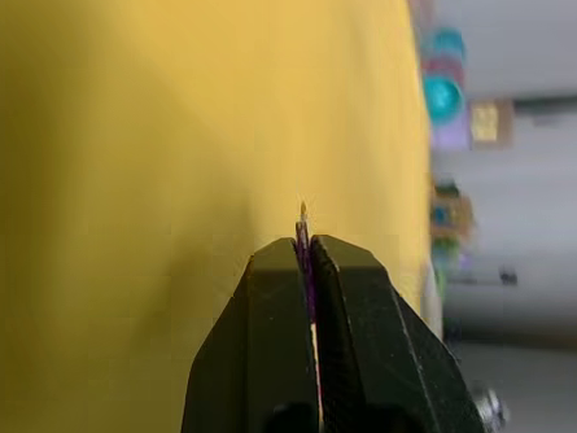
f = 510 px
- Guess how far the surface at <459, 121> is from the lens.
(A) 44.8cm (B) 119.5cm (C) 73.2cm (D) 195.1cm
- C
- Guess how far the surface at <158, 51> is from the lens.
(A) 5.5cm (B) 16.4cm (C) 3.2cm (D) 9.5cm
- D
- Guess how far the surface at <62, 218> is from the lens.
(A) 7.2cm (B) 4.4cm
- A
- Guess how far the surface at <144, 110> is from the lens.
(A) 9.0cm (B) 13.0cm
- A
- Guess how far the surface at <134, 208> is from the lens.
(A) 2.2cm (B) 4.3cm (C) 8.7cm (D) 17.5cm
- C
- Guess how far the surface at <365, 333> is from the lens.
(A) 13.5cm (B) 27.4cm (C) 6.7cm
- C
